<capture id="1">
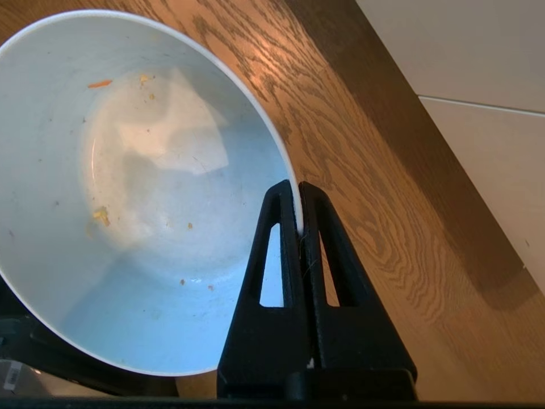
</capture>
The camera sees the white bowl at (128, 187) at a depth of 7.0 in.
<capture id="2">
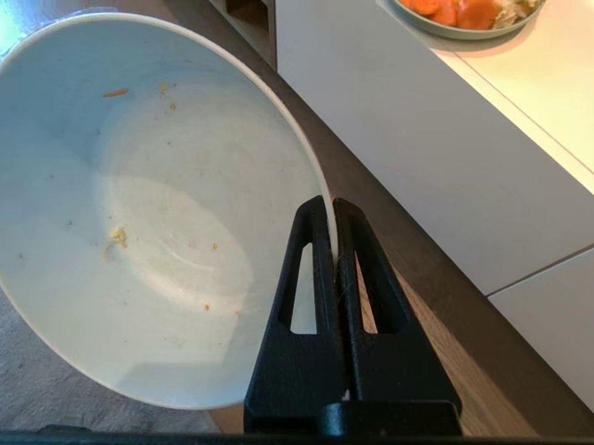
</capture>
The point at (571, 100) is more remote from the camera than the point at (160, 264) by 9.3 in.
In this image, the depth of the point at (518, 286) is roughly 22.1 in.
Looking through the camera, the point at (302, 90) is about 30.9 in away.
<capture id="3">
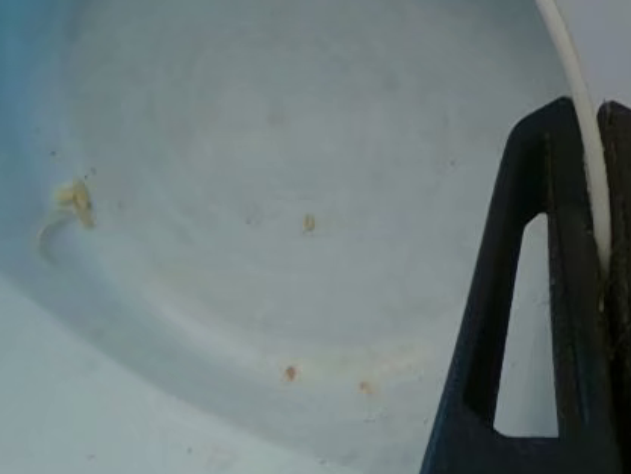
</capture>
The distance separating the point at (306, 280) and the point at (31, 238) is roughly 1.9 in.
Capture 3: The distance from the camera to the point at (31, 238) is 7.4 in.
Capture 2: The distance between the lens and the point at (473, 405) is 27.1 in.
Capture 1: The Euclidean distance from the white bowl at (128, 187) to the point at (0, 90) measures 2.6 in.
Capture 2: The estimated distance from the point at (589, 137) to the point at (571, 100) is 1.9 in.
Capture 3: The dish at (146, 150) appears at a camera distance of 7.4 in.
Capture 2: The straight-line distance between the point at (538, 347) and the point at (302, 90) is 23.9 in.
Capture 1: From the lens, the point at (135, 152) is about 6.8 in away.
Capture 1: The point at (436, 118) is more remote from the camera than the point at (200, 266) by 14.2 in.
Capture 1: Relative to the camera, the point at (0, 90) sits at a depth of 4.9 in.
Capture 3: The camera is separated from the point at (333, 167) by 7.1 in.
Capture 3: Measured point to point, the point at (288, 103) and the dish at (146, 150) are 1.1 in apart.
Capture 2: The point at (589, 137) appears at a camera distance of 16.0 in.
